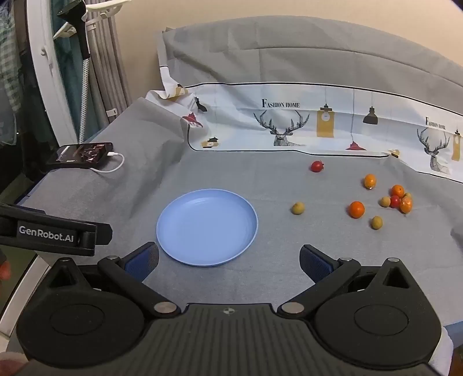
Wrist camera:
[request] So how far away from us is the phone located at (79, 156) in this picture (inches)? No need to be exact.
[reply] 14 inches
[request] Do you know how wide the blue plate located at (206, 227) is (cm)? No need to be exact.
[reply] 20 centimeters
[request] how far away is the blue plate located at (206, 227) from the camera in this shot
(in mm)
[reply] 427 millimeters
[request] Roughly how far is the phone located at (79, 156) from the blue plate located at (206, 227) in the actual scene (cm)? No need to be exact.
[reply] 31 centimeters
